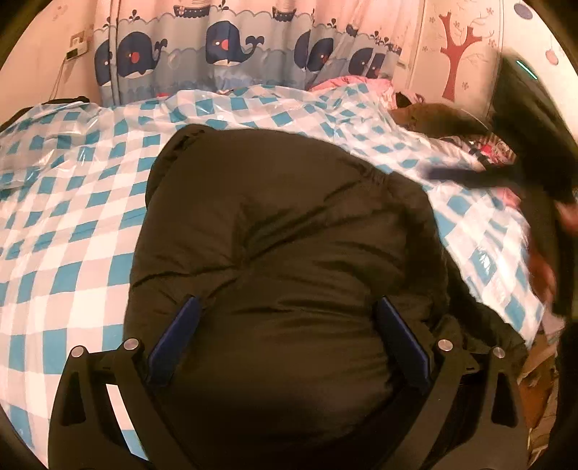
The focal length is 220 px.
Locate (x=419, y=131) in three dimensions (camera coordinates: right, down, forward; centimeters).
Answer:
(65.1, -51.4, 86.6)

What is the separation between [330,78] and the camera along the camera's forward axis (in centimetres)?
103.1

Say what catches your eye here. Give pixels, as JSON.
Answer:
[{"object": "blue-and-white checked cover", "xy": [72, 224]}]

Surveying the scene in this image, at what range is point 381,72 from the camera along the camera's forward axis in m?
1.051

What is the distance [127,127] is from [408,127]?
118.8cm

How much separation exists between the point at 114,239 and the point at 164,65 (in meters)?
0.870

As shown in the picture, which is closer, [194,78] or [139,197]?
[139,197]

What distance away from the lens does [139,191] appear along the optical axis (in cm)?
37.3

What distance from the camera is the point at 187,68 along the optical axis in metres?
0.715

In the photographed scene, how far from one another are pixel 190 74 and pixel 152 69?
19.1 centimetres

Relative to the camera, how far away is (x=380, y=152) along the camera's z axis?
0.636 metres

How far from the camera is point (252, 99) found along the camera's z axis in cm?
65.2

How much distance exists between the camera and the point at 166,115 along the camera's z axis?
558 mm

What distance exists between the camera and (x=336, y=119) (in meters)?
0.755

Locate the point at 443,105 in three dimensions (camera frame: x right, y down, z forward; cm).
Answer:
(89.2, -74.7, 87.8)

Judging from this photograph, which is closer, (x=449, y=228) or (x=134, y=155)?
(x=449, y=228)

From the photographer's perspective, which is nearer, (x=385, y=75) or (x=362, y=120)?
(x=362, y=120)

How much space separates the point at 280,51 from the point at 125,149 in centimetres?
83.5
